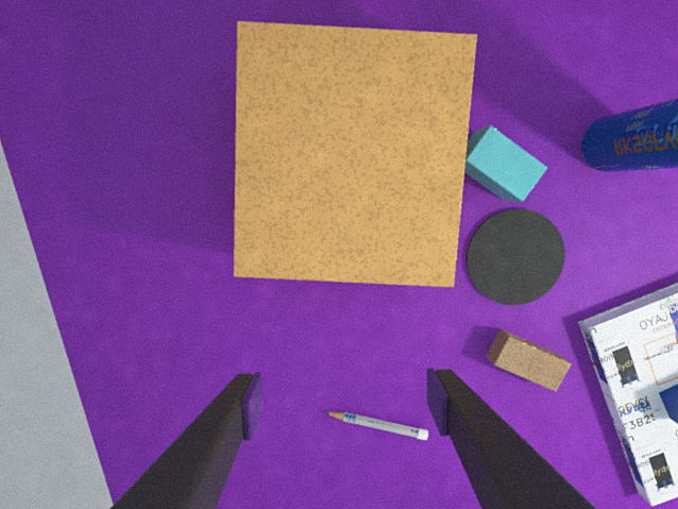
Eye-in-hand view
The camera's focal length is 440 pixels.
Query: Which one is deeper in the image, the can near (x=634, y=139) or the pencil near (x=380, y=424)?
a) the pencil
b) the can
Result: a
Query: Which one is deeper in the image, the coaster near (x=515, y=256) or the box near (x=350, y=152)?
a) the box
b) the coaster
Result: b
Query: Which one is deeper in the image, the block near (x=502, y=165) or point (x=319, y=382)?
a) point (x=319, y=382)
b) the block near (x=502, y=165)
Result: a
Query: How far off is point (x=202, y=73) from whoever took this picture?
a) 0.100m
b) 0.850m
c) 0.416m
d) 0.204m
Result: c
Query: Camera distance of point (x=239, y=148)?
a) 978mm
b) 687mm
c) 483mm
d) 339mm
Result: d
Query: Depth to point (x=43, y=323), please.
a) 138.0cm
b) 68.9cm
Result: a
